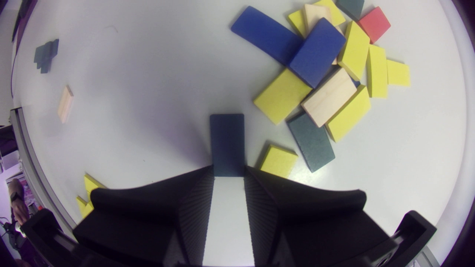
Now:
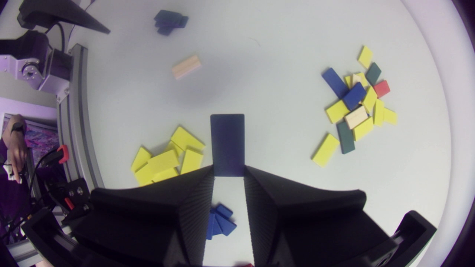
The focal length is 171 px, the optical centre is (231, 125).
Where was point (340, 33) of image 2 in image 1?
out of view
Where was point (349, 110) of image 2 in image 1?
[309, 87]
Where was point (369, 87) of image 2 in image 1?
[350, 25]
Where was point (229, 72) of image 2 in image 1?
[95, 92]
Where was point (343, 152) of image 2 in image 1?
[310, 169]
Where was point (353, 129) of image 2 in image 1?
[326, 124]
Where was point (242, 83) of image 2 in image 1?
[109, 102]
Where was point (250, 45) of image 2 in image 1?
[108, 37]
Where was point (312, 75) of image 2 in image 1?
[210, 35]
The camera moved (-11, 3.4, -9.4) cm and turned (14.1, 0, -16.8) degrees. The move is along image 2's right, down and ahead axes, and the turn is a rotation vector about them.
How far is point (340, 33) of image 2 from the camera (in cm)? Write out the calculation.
Same point in image 1: out of view, so can't triangulate
Depth by eye: about 20.4 cm
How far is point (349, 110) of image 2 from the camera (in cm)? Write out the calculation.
Same point in image 1: (309, 87)
Lens distortion: too large to triangulate
Depth by eye: about 19.1 cm
